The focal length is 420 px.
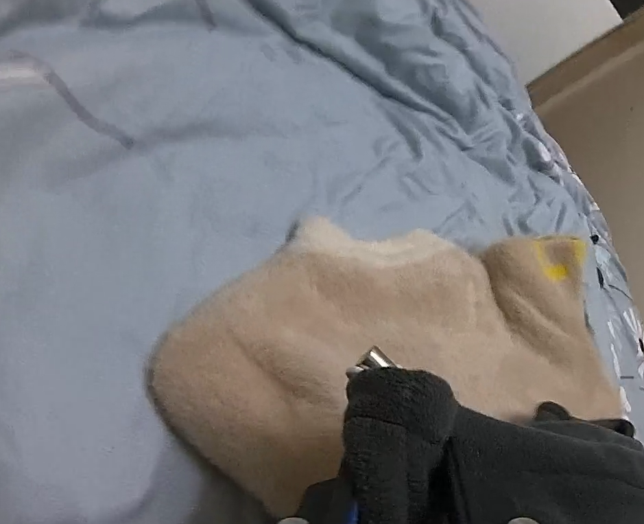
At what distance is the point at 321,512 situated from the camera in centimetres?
8.1

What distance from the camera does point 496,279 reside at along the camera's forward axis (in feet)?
1.151

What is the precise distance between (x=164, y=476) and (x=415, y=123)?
40.0 cm

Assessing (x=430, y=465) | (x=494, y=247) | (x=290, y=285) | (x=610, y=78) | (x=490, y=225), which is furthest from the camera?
(x=610, y=78)

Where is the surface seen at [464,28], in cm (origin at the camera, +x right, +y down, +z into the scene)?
(21.0, -39.5, 59.0)

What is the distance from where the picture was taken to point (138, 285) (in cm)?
18.3

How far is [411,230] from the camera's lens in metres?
0.334

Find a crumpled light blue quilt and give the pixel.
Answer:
[53,197]

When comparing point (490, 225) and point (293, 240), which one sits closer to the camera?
point (293, 240)

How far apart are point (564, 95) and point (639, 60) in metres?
0.655

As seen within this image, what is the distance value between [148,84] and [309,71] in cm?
18.0

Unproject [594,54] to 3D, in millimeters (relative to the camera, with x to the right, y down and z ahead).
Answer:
(1825, -1611, 2305)

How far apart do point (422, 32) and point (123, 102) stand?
35.8 centimetres

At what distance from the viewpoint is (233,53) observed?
0.289 meters

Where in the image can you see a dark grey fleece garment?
(560, 472)

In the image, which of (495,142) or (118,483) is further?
(495,142)

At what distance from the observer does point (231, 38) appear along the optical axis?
29.7 centimetres

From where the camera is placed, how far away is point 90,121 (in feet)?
0.624

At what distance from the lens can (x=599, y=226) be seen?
0.853 meters

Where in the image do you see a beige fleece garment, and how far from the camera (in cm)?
(368, 321), 23.8 cm
